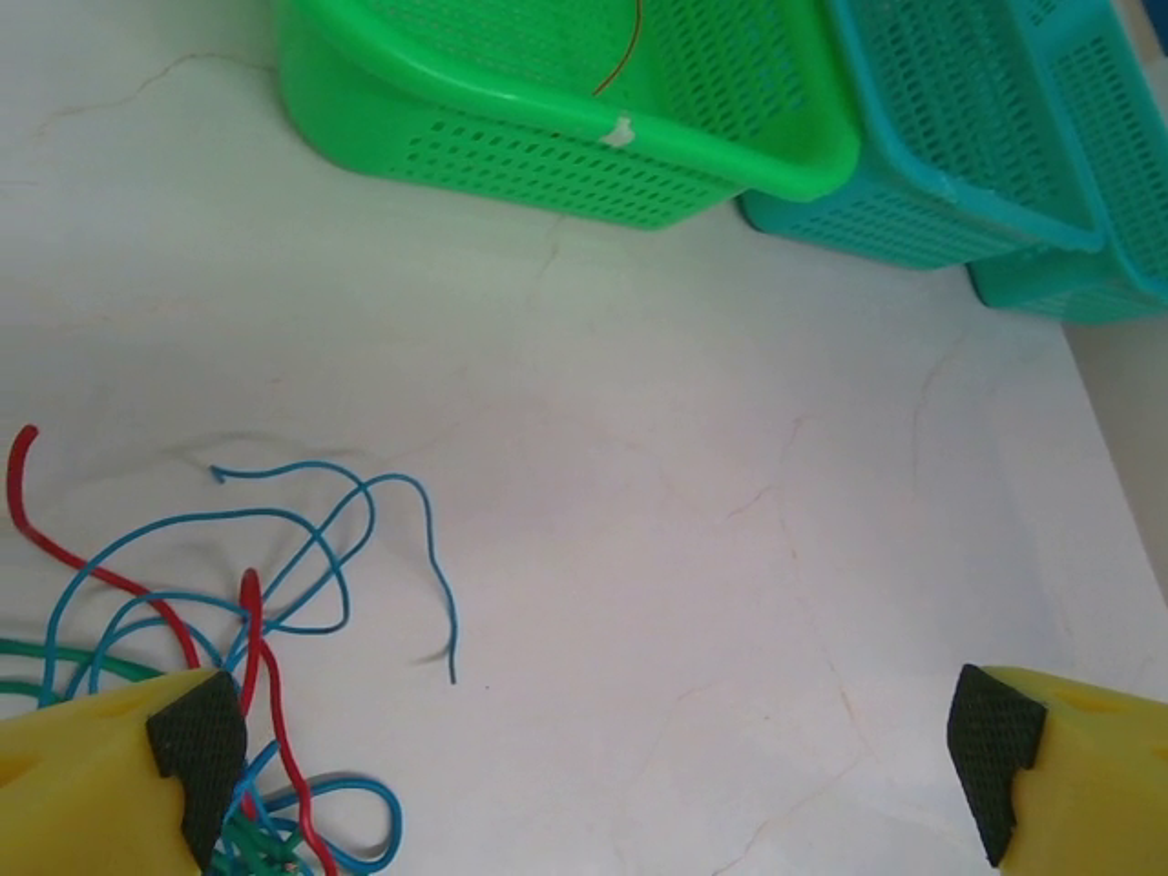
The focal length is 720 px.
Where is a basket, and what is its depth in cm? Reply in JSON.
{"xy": [464, 95], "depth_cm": 20.2}
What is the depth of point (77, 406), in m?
0.208
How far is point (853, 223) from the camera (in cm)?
40.2
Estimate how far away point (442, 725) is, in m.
0.239
